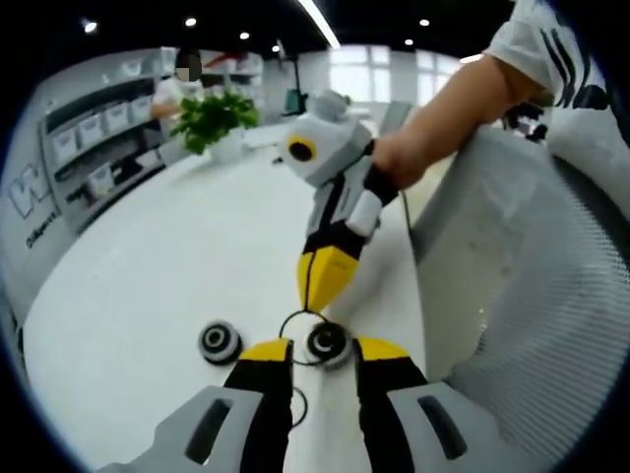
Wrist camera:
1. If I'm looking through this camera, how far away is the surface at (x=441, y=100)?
Around 17.6 cm
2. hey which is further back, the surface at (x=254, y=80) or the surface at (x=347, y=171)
The surface at (x=254, y=80)
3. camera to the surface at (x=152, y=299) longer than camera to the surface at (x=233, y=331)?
Yes
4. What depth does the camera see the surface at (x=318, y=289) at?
Around 14.3 cm
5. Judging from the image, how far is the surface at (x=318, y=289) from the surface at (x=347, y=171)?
Around 10.8 cm
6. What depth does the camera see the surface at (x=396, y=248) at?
Around 26.3 cm
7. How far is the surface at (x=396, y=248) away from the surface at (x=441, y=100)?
Around 20.3 cm
